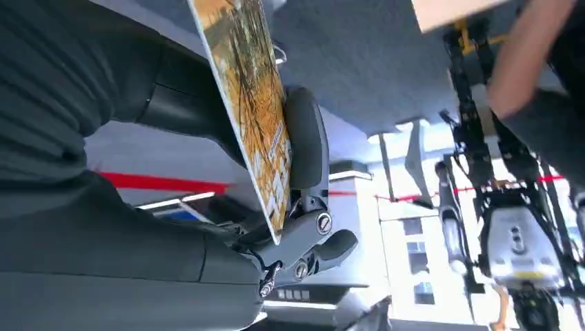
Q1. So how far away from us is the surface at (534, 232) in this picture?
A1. 54.1 inches.

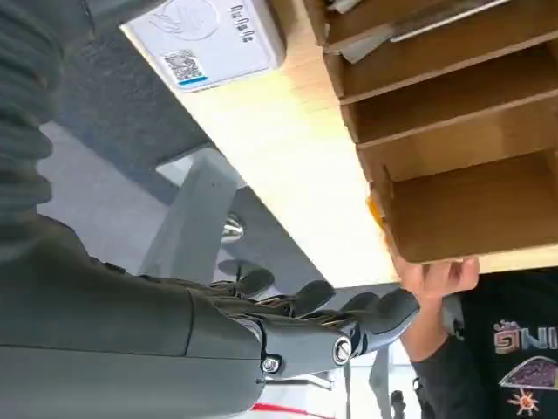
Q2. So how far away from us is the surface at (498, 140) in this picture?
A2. 7.9 inches.

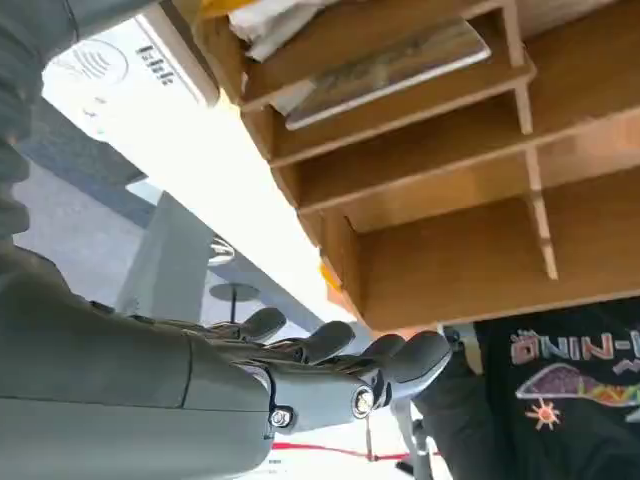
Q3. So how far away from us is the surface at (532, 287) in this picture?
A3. 7.3 inches.

